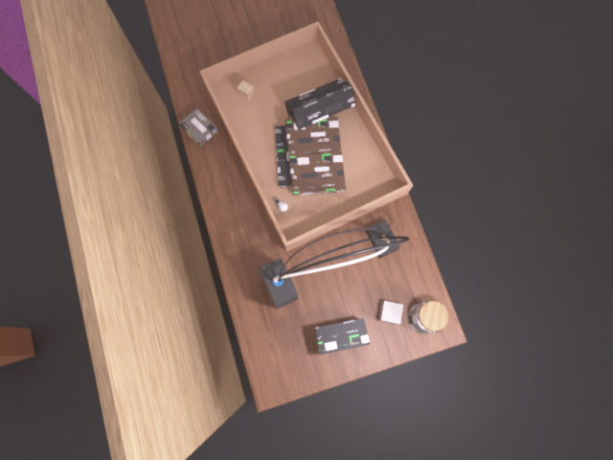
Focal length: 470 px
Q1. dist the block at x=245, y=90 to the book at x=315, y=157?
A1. Straight-line distance, the block at x=245, y=90 to the book at x=315, y=157: 0.30 metres.

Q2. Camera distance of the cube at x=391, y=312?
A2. Relative to the camera, the cube at x=391, y=312 sits at a depth of 1.25 metres.

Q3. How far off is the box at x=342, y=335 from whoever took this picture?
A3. In this image, the depth of the box at x=342, y=335 is roughly 1.21 metres.

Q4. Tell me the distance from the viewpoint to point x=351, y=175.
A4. From the lens, point x=351, y=175 is about 1.40 metres away.

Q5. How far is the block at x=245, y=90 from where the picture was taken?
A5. In this image, the depth of the block at x=245, y=90 is roughly 1.42 metres.

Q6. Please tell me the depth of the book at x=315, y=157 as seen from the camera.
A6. The camera depth at the book at x=315, y=157 is 1.37 metres.

